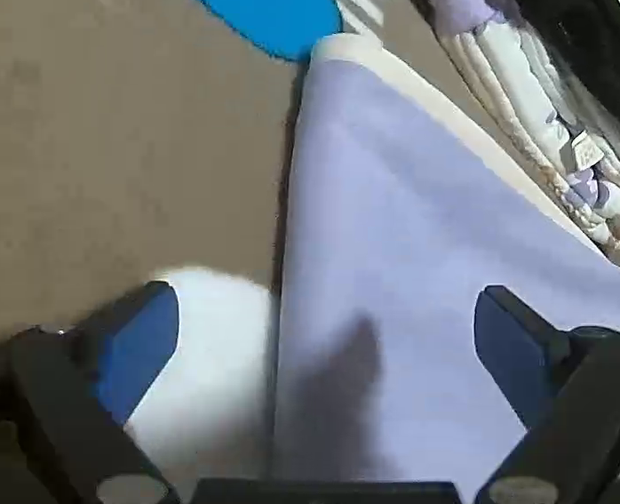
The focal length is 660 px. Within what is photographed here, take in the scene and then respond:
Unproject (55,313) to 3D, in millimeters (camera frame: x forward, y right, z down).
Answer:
(128, -52, 14)

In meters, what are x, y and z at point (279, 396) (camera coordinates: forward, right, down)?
(0.164, -0.008, 0.036)

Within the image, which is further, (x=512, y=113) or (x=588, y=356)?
(x=512, y=113)

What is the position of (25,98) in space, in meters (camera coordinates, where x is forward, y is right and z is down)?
(0.138, -0.065, -0.033)

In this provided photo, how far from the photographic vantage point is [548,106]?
36.9 centimetres

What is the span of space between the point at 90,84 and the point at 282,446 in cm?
10.0

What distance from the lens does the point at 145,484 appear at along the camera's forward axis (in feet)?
0.215

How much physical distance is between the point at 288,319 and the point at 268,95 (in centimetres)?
7.7

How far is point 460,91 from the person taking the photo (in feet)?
1.124

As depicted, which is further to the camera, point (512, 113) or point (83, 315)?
point (512, 113)

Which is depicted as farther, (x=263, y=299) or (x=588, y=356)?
(x=263, y=299)

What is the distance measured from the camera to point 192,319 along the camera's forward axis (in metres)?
0.155

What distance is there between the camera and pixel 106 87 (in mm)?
158

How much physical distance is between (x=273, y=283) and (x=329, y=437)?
0.148 feet

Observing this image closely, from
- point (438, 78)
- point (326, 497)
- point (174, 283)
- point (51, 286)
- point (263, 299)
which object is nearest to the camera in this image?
point (326, 497)

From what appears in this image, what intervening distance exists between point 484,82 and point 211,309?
0.249m

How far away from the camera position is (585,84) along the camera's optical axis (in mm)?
360

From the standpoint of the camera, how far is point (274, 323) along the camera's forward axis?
0.580ft

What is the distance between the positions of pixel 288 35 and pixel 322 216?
7.8 centimetres

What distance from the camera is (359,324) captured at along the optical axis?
188mm

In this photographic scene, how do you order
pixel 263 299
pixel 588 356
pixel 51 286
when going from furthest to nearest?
pixel 263 299
pixel 51 286
pixel 588 356

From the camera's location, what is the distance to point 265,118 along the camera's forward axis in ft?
0.671

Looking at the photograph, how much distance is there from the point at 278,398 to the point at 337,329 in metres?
0.029
